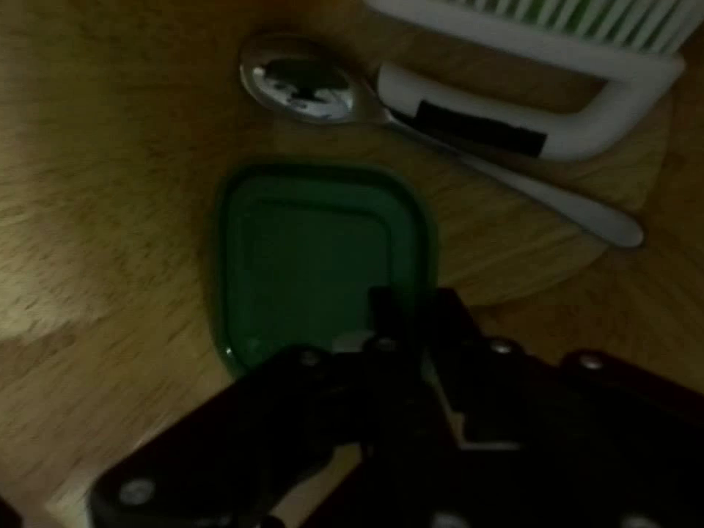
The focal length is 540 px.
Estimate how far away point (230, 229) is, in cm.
19.8
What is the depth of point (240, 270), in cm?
20.2
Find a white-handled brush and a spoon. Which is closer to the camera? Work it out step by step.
White-handled brush: at (610, 39), depth ≈ 17.0 cm
Spoon: at (297, 79), depth ≈ 21.3 cm
Comparison: 17.0 < 21.3
Closer: white-handled brush
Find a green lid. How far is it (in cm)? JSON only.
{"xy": [326, 233], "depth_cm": 18.4}
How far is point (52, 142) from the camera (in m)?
0.168
